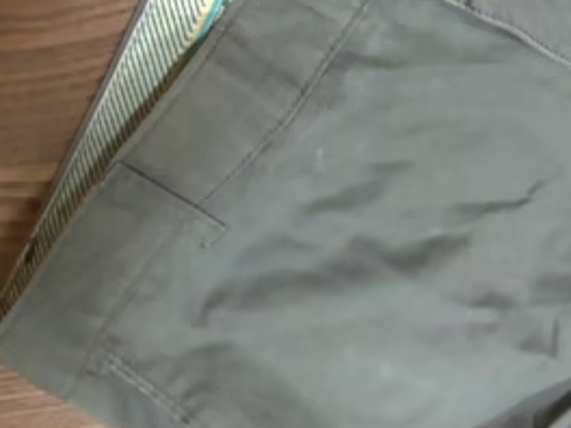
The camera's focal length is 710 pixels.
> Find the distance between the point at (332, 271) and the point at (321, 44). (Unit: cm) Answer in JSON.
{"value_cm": 8.8}
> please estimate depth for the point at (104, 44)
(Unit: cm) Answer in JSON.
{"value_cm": 24.7}
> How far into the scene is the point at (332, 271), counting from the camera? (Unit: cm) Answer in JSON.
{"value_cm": 27.8}
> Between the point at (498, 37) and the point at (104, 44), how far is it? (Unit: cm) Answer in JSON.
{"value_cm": 14.0}
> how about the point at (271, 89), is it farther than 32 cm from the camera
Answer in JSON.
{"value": false}
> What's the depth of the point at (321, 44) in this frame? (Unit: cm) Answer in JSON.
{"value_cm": 24.8}
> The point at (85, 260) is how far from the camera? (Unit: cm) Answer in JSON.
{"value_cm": 27.1}
